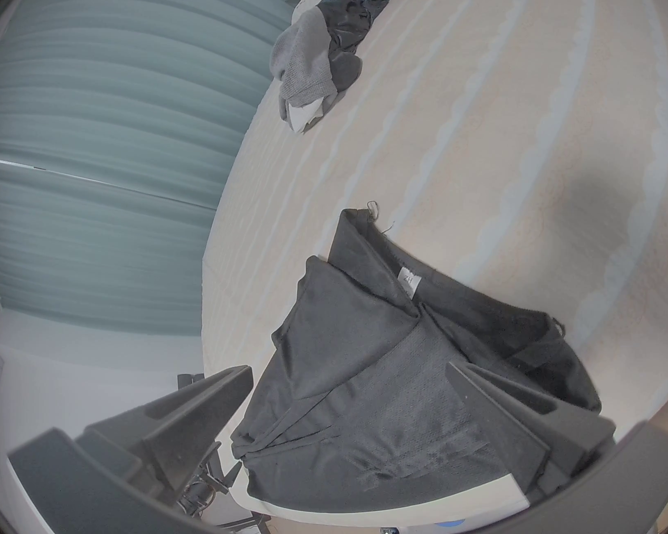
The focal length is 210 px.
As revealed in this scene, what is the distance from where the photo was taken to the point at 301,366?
0.24 meters

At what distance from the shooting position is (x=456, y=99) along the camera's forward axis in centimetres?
13.8

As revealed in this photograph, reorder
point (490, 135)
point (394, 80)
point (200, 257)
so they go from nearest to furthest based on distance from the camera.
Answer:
point (490, 135), point (394, 80), point (200, 257)

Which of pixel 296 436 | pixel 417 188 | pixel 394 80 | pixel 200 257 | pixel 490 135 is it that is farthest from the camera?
pixel 200 257

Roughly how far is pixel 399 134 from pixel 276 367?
13.32 inches

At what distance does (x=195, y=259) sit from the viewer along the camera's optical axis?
1741 mm

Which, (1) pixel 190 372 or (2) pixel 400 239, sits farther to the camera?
(1) pixel 190 372

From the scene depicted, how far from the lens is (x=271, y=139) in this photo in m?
0.54

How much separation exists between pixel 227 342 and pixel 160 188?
1.40 m

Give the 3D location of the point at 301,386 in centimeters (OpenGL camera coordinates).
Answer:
(-4.0, -14.6, -24.0)

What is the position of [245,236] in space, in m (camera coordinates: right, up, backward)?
(-0.237, 0.080, -0.542)

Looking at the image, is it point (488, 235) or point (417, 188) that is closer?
point (488, 235)

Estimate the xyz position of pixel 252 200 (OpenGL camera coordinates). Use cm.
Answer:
(-22.9, 18.3, -55.8)

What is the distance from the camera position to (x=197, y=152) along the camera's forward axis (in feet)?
3.89

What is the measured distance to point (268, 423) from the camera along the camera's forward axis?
31.0 cm

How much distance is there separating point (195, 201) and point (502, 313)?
5.938ft

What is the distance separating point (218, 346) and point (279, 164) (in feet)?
1.96

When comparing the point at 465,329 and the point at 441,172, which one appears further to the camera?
the point at 441,172

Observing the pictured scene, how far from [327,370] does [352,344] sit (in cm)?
4.6

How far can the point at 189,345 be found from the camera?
7.000 ft

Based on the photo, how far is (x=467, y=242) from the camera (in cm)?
12.9

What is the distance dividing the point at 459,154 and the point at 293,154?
325 mm

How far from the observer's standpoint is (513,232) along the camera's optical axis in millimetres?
105
